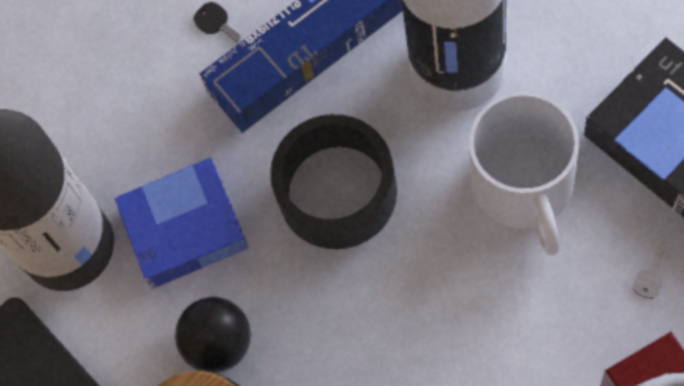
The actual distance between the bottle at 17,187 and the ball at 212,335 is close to 7.5 inches.
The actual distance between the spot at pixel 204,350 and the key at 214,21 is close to 11.5 inches.
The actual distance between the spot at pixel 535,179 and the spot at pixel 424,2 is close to 8.0 inches.
